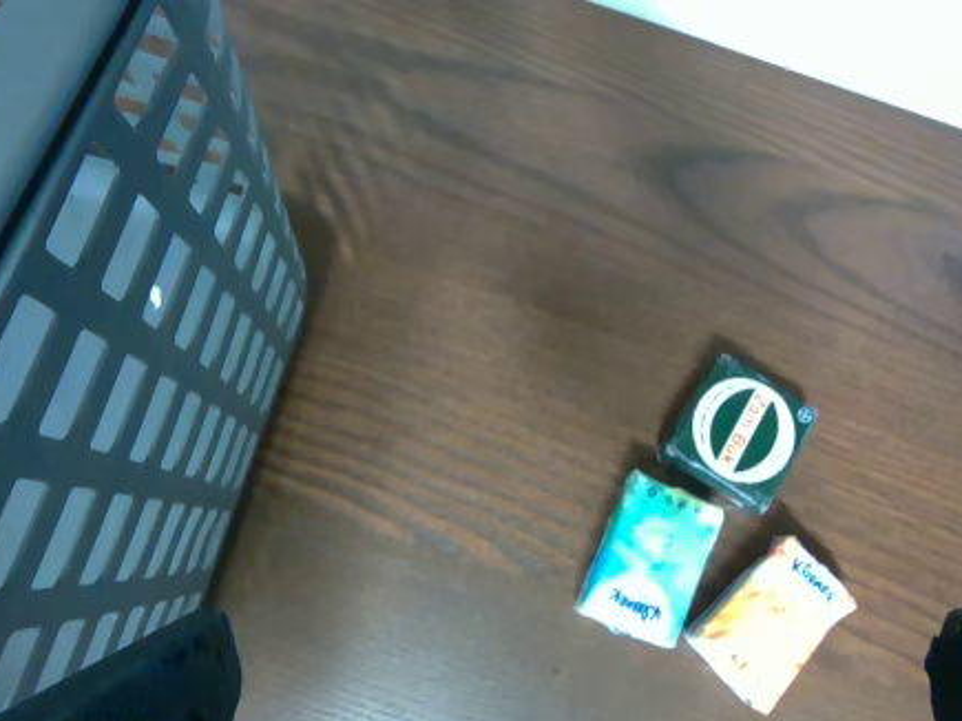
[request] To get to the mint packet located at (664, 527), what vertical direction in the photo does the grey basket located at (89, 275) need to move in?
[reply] down
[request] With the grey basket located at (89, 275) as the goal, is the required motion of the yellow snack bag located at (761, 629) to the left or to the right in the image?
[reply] left
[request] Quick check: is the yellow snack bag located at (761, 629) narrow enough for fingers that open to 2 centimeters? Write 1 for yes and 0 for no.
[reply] 0
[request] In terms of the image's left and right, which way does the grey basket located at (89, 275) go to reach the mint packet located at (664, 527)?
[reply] right
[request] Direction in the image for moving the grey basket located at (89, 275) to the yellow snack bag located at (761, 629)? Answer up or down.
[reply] down
